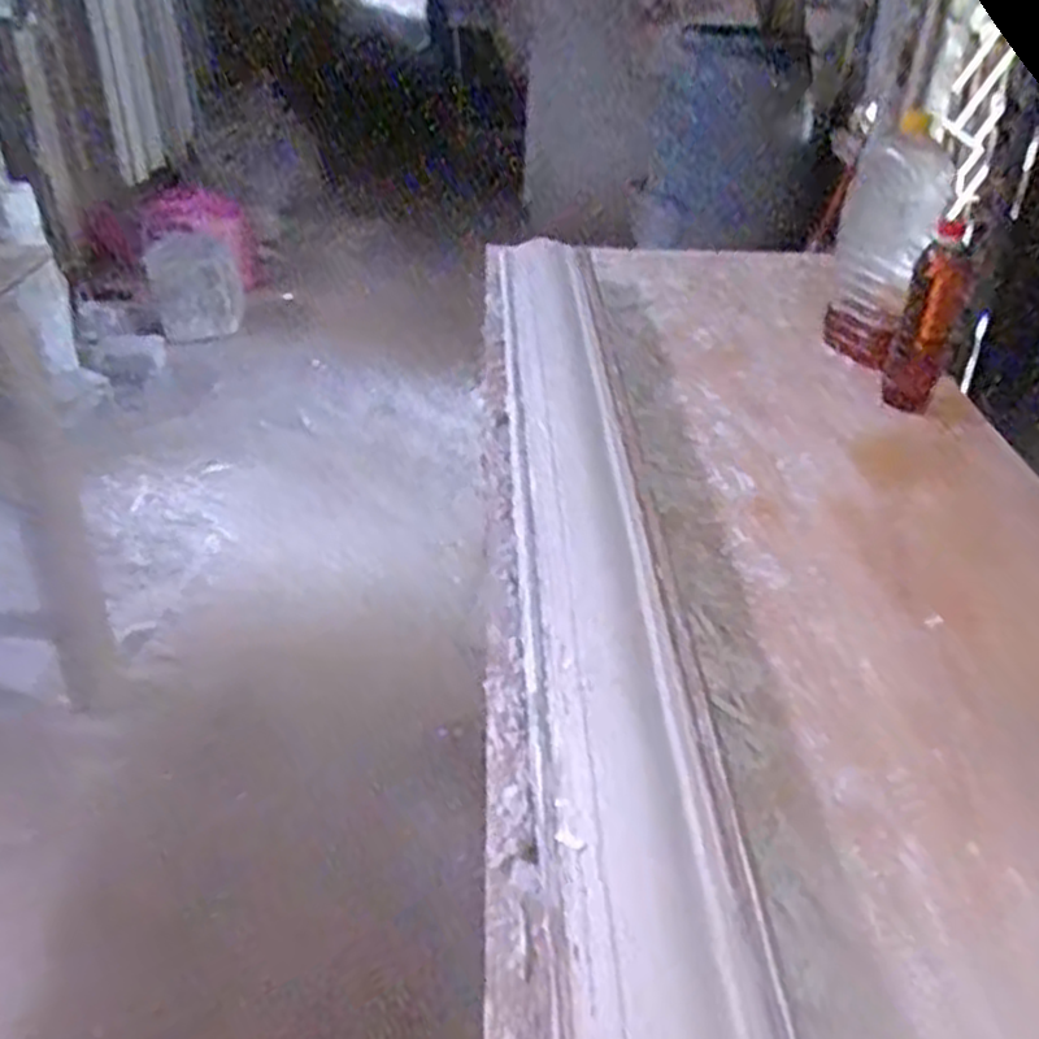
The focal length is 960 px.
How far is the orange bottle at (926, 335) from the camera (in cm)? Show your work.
Opposite edges: (955, 241), (901, 411)
True size ≈ 20.8 cm
Size in the image = √((955 - 901)² + (411 - 241)²) = 178 px
Distance = focal length · true size / size in the image = 960 · 20.8 / 178 = 112.2 cm
